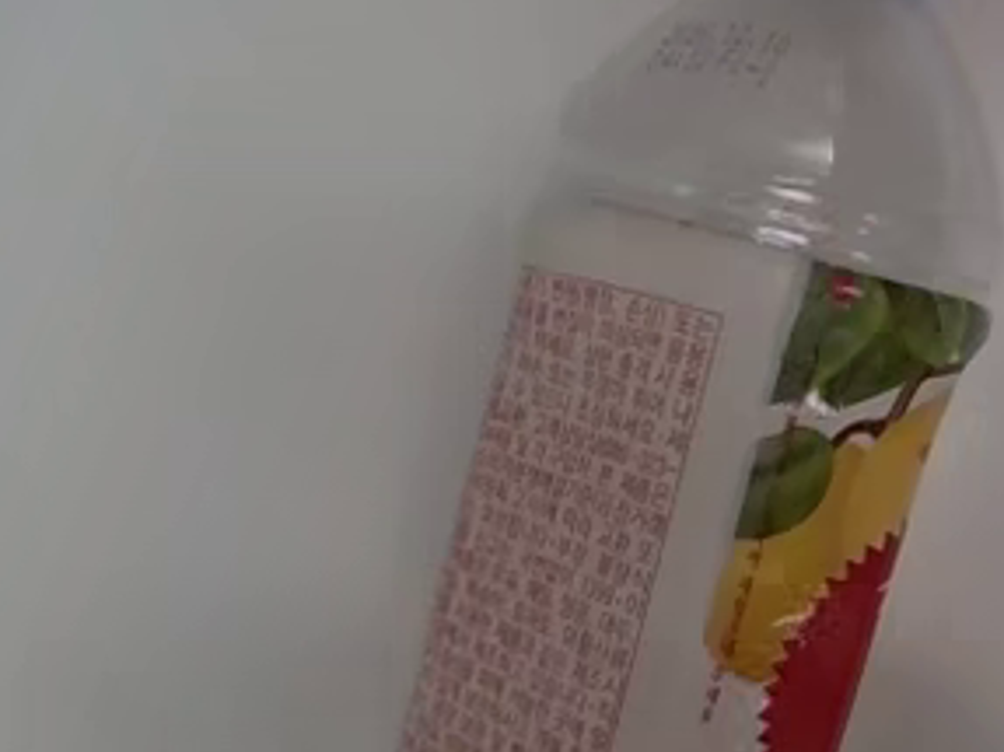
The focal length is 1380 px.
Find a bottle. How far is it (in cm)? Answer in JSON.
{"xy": [736, 327], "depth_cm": 16.8}
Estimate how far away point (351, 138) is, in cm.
26.1
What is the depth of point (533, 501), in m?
0.184
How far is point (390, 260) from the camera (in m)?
0.257
